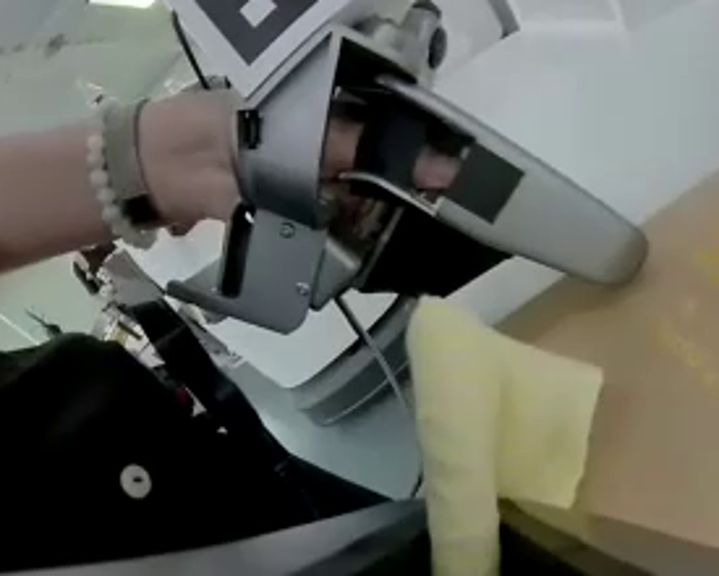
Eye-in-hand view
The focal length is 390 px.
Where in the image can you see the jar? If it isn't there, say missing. missing
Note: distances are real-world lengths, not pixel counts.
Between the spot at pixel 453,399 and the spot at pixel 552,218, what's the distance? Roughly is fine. 7 cm.
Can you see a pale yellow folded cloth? Yes.
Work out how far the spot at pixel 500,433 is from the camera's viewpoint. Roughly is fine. 9 cm.
